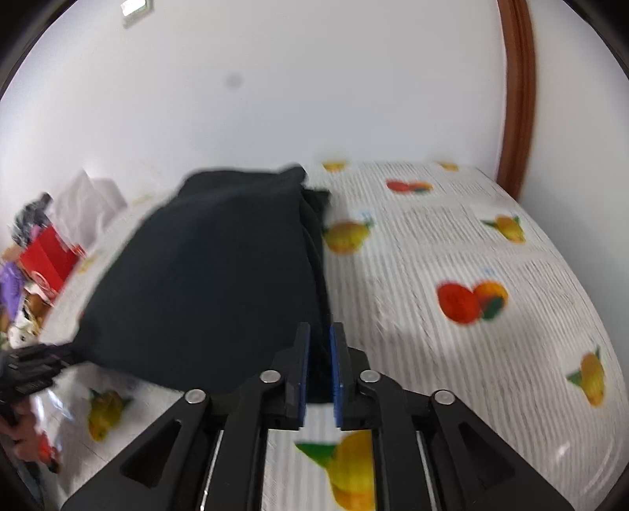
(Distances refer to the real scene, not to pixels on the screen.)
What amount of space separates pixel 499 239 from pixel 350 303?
22.5 cm

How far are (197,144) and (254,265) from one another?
433 mm

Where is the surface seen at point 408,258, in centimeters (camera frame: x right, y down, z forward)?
(9.7, -1.0, 25.1)

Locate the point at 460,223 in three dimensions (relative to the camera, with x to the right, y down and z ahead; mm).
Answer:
(192, -59, 287)

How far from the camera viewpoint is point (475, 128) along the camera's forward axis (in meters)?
0.39

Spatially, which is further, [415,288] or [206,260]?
[415,288]

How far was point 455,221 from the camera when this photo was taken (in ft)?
0.96

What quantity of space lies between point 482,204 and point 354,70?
328mm

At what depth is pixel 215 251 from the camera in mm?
182

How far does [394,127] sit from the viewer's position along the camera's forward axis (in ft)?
1.36

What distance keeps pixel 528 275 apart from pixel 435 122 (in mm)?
358

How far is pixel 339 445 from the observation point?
0.13m

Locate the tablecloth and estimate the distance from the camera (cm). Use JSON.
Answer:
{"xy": [472, 275], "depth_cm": 22.2}

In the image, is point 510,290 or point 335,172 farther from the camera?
point 335,172

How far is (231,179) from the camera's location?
34.2 centimetres

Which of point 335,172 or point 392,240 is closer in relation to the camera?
point 392,240

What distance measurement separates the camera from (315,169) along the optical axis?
455 millimetres

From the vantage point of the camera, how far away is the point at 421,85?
34.5 cm
